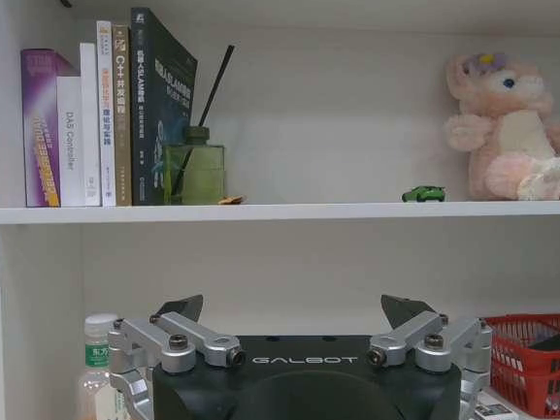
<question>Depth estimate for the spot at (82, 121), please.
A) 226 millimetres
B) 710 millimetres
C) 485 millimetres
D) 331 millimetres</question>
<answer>C</answer>
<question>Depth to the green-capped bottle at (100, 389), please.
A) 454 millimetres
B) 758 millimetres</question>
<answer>A</answer>
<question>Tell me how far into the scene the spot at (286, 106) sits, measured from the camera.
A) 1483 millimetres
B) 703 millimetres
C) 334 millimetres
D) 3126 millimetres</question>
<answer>B</answer>
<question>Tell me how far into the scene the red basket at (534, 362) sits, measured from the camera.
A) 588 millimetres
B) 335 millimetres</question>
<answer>A</answer>
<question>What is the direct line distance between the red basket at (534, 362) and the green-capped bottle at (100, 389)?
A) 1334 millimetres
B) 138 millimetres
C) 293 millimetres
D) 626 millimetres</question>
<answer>D</answer>
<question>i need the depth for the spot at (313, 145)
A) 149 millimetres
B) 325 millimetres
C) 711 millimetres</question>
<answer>C</answer>
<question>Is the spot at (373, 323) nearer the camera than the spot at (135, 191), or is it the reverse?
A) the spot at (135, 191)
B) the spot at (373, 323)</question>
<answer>A</answer>
